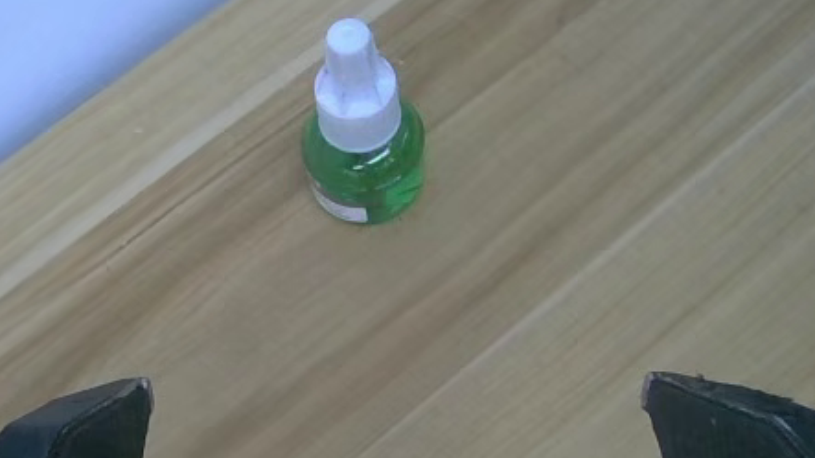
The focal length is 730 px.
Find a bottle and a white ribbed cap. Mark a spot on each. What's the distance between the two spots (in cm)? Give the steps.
Bottle: at (365, 135), depth ≈ 22.8 cm
White ribbed cap: at (355, 89), depth ≈ 21.2 cm
Difference across the image ≈ 1.0 cm
Depth difference = 22.8 - 21.2 = 1.6 cm
Straight-line distance = √(difference across the image² + depth difference²) = √(1.0² + 1.6²) = 1.9 cm
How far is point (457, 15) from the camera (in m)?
0.30
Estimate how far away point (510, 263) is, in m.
0.26
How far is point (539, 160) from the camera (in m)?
0.27
